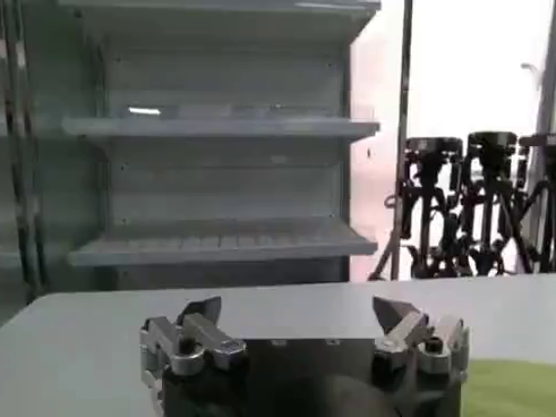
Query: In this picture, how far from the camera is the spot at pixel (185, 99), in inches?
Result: The spot at pixel (185, 99) sits about 54.6 inches away.
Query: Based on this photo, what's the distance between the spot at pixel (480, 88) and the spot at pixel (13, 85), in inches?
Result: Roughly 71.0 inches.
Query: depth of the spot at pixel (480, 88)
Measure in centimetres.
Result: The depth is 173.3 centimetres.
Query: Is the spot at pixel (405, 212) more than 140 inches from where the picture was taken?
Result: No
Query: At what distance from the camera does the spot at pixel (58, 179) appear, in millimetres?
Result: The spot at pixel (58, 179) sits about 1017 millimetres away.
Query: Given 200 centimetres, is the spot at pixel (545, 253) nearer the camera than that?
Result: Yes
